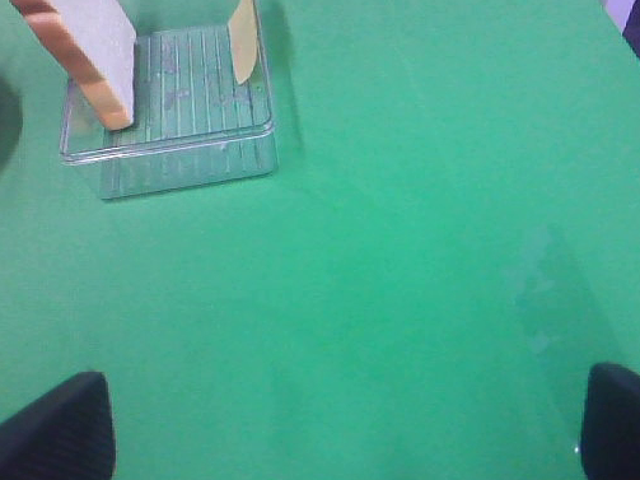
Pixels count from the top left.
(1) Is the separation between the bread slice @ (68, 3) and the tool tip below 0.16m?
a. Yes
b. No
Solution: b
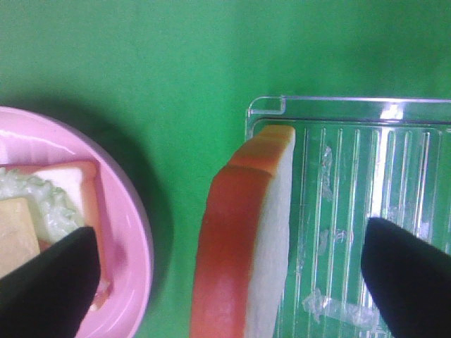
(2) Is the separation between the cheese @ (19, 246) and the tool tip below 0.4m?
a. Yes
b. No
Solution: a
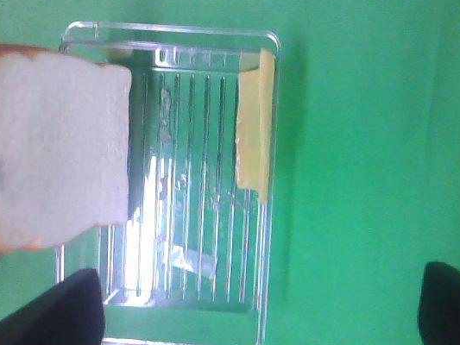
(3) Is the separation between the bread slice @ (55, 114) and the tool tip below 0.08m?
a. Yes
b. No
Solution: b
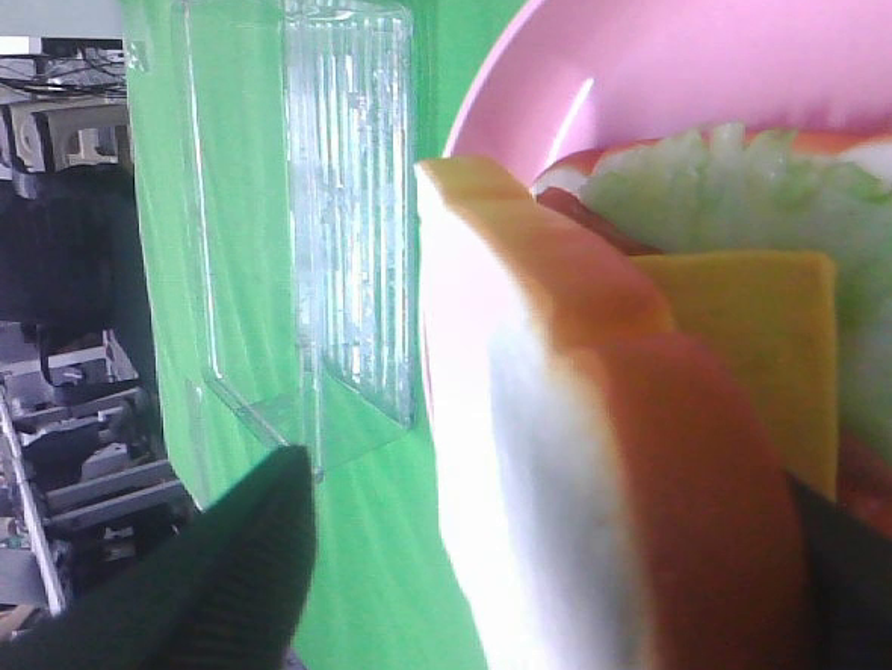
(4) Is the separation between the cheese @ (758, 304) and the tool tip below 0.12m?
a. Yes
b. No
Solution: a
